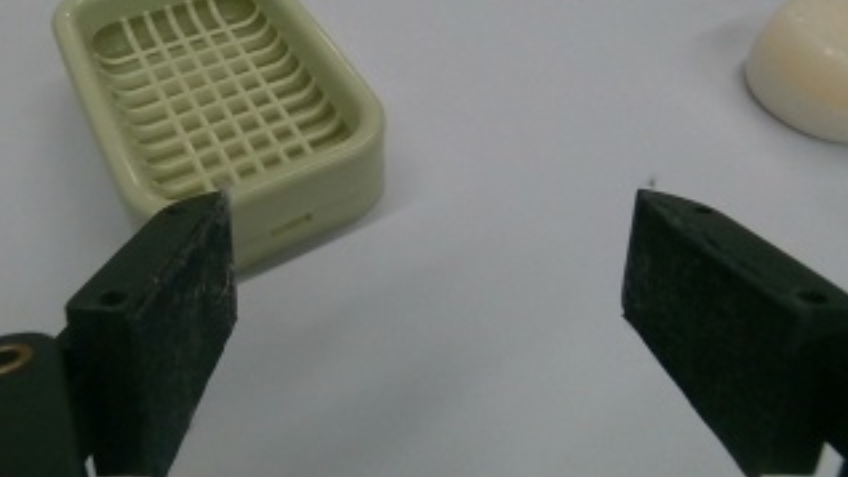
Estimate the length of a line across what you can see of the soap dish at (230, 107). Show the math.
Real span ≈ 8.4 cm
Edges: (106, 155), (337, 51)
Apparent span = sqrt((337 - 106)^2 + (155 - 51)^2) = 253 px
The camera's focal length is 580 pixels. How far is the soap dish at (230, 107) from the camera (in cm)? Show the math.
Depth = focal length * real span / apparent span = 580 * 8.4 / 253 = 19.3 cm
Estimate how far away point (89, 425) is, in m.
0.07
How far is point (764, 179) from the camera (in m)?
0.22
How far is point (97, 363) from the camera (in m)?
0.07
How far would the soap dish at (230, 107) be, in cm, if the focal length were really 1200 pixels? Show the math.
Depth = focal length * real span / apparent span = 1200 * 8.4 / 253 = 39.8 cm
